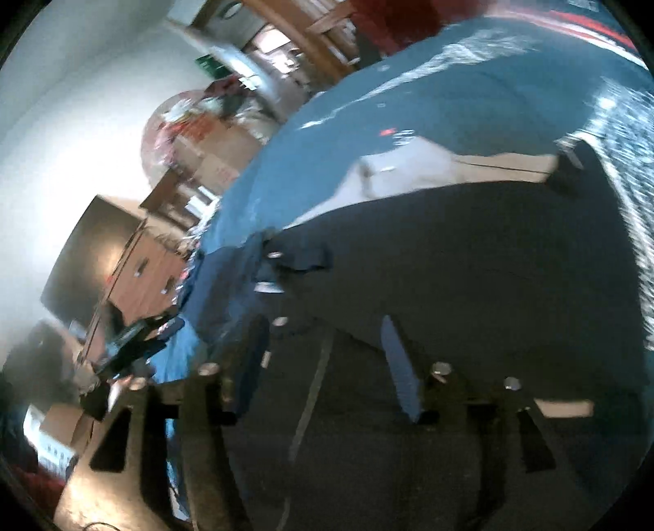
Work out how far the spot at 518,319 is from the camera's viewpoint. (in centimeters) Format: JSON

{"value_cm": 12.0}

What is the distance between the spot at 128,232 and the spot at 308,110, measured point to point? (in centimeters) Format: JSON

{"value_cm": 133.4}

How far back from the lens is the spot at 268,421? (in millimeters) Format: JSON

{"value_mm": 225}

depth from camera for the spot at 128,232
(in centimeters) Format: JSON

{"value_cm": 127.3}

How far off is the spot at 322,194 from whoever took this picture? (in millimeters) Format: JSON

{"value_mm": 420}

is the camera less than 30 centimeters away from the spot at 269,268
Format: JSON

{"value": false}

